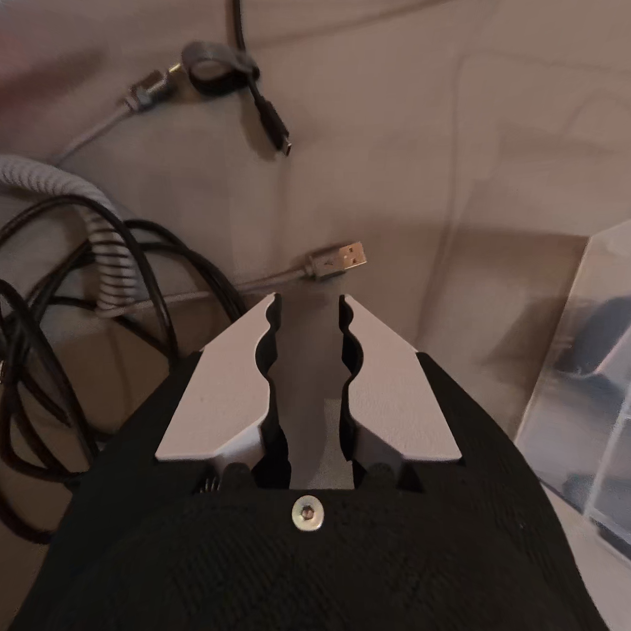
> Distance from the black plug at [275, 128] to the grey USB-A plug at [338, 264]? Answer in m.
About 0.082 meters, straight-line.
> What is the range offset of the spot at [453, 271] behind the spot at [488, 437]? Answer in m.
It's 0.094 meters deeper.
> If I drew a straight line from the spot at [453, 271] to the spot at [219, 213], how long would it be? Answer in m.
They're about 0.141 meters apart.
